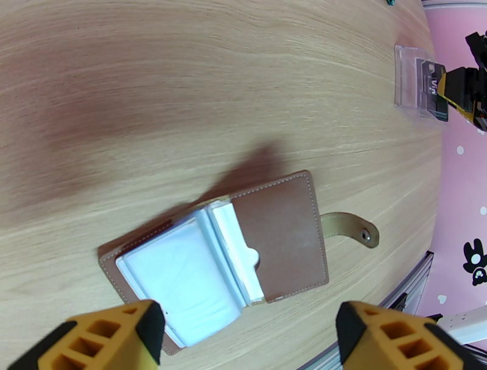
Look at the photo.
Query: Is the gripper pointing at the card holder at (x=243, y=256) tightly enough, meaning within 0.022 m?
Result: No
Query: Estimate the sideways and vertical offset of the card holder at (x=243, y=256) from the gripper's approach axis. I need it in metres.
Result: Left by 0.004 m, down by 0.043 m
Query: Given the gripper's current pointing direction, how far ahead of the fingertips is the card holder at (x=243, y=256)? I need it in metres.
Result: 0.083 m
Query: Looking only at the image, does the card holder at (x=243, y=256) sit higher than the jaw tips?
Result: Yes
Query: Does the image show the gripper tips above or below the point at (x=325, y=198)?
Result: Below
